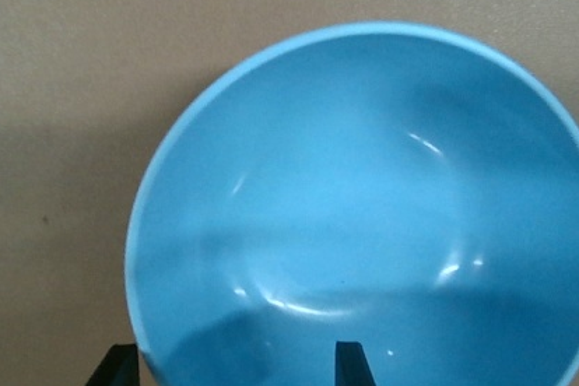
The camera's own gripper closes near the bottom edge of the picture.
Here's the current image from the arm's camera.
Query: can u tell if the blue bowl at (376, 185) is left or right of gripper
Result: Right
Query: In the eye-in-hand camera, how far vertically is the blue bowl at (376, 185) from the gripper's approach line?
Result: Up: 52 millimeters
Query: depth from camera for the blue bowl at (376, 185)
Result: 195 millimeters
